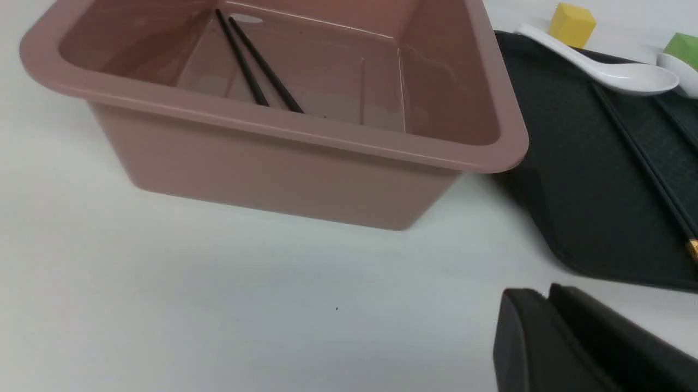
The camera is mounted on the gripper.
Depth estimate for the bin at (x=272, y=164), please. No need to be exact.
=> Roughly 24 centimetres
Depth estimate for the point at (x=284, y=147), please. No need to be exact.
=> Roughly 23 centimetres
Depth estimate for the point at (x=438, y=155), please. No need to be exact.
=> Roughly 21 centimetres
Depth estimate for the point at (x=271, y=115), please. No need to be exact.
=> Roughly 20 centimetres
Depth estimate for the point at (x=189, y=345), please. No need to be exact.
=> Roughly 22 centimetres
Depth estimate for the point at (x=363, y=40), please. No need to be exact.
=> Roughly 47 centimetres
